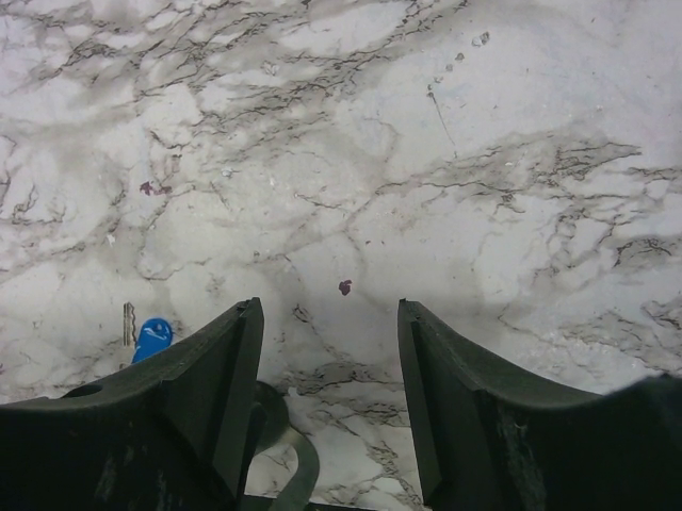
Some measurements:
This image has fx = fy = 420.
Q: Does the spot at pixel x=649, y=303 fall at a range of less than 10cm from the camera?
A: no
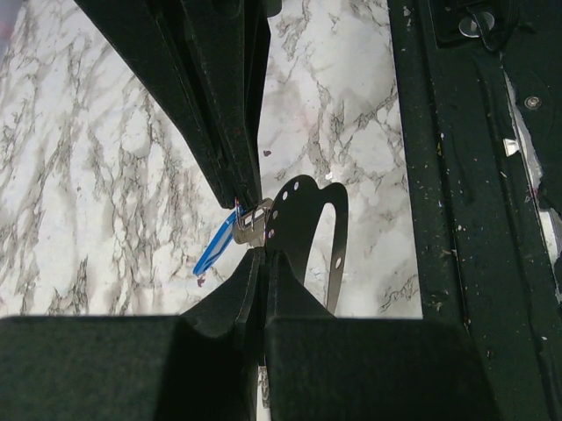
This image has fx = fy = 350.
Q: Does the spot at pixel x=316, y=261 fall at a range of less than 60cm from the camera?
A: yes
